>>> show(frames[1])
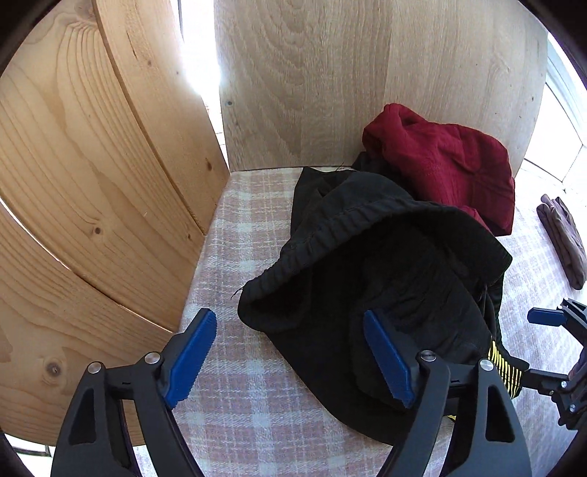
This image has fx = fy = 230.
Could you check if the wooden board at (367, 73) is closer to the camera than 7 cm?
nope
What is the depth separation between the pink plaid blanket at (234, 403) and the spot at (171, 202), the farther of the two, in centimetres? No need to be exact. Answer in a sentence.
The spot at (171, 202) is farther from the camera than the pink plaid blanket at (234, 403) by 3 cm.
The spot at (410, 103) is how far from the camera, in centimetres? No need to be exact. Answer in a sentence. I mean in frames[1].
The estimated depth of the spot at (410, 103) from the camera is 18 cm.
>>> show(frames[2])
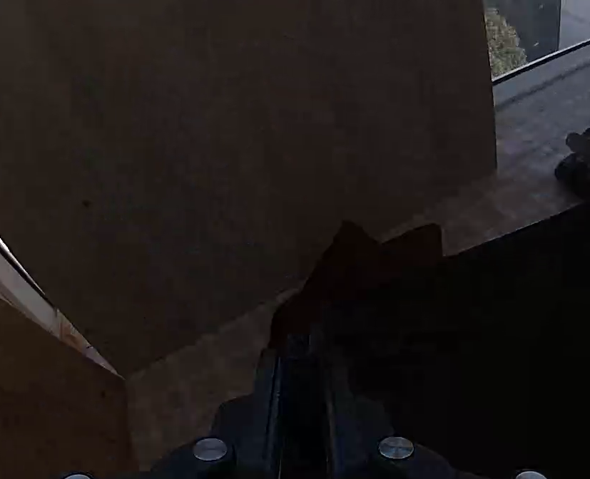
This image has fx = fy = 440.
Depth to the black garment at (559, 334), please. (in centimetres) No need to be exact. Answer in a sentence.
The black garment at (559, 334) has a depth from the camera of 16 cm.
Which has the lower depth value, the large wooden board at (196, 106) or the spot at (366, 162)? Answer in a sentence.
Of the large wooden board at (196, 106) and the spot at (366, 162), the lower depth value goes to the large wooden board at (196, 106).
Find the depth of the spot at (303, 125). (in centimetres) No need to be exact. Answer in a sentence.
From the lens, the spot at (303, 125) is about 37 cm away.
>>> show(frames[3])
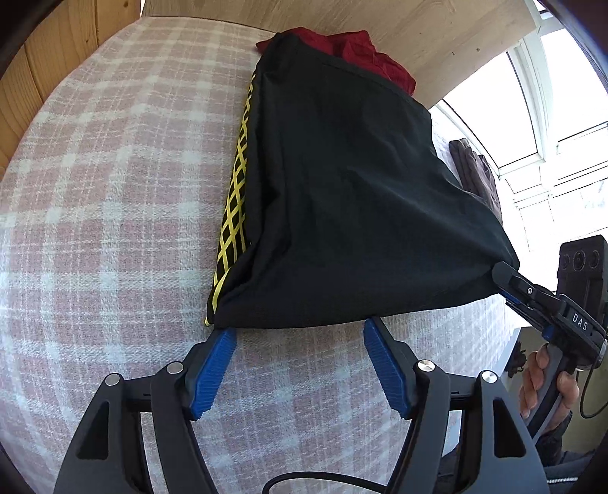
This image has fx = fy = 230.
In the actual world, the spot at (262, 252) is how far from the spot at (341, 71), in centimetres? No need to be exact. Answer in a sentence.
The distance of the spot at (262, 252) from the spot at (341, 71) is about 17 cm.
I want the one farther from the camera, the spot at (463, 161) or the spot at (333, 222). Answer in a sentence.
As for the spot at (463, 161) and the spot at (333, 222), the farther away is the spot at (463, 161).
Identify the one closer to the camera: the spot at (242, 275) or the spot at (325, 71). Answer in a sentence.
Between the spot at (325, 71) and the spot at (242, 275), the nearer to the camera turns out to be the spot at (242, 275).
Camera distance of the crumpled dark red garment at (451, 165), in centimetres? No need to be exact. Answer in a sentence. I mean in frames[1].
The z-distance from the camera to the crumpled dark red garment at (451, 165) is 13 cm.
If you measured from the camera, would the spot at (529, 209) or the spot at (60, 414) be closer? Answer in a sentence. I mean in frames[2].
Depth-wise, of the spot at (529, 209) and the spot at (60, 414), the nearer is the spot at (60, 414).
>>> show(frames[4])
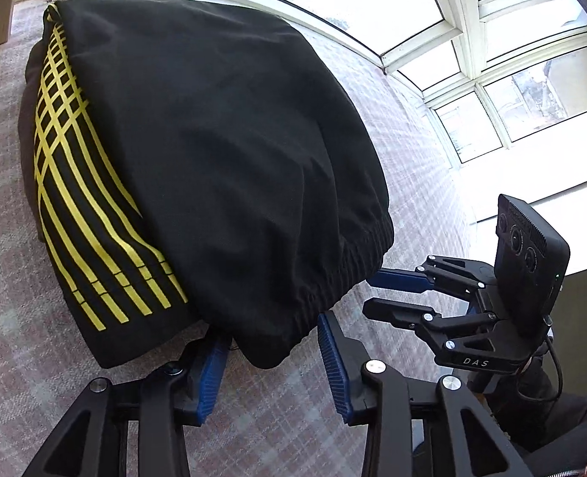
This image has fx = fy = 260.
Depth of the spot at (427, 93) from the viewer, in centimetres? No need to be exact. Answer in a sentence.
Measured from the camera, the spot at (427, 93) is 113 cm away.
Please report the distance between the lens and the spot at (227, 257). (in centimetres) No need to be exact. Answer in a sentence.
The depth of the spot at (227, 257) is 9 cm.
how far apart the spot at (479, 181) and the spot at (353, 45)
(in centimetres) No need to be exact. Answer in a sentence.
The vector from the spot at (479, 181) to the spot at (353, 45) has a length of 120 cm.
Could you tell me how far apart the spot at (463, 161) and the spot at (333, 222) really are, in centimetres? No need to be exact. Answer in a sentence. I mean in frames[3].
Taking depth into account, the spot at (463, 161) and the spot at (333, 222) are 43 cm apart.
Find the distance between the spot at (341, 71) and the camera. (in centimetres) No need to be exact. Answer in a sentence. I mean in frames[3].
The spot at (341, 71) has a depth from the camera of 15 cm.
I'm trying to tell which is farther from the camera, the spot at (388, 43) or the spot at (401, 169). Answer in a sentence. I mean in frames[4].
Between the spot at (401, 169) and the spot at (388, 43), the one that lies farther from the camera is the spot at (388, 43).
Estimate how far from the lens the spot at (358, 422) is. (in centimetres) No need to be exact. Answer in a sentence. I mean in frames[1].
The camera sees the spot at (358, 422) at a depth of 10 cm.
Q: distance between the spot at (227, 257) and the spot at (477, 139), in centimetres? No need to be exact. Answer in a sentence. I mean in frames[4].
distance from the spot at (227, 257) to the spot at (477, 139) is roughly 167 cm
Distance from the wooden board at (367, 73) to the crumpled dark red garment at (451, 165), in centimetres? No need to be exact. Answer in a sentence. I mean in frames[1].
The distance separating the crumpled dark red garment at (451, 165) and the wooden board at (367, 73) is roughly 12 cm.
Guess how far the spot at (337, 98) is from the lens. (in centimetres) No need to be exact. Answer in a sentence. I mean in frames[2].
From where the picture was taken, the spot at (337, 98) is about 37 cm away.
